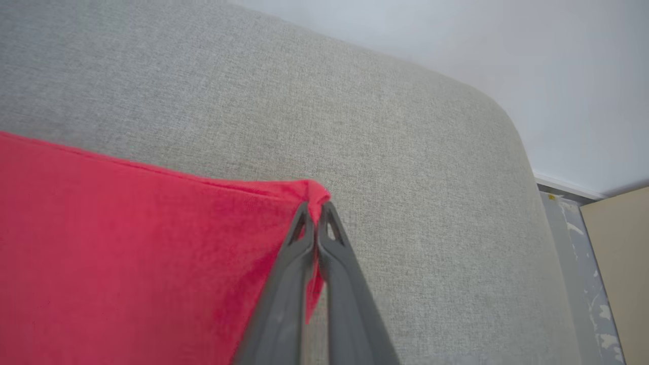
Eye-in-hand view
[INFO] the surface at (501, 335) z distance from camera: 0.173m
[INFO] 3D distance between the surface at (243, 156) and the surface at (552, 280): 0.281m
[INFO] farthest of the surface at (234, 104) and the surface at (552, 280): The surface at (552, 280)
[INFO] estimated depth of the surface at (598, 304): 0.707m
[INFO] the surface at (243, 156) camera depth: 0.154m
[INFO] depth to the surface at (437, 181): 0.205m
[INFO] the surface at (283, 34) camera distance: 0.218m
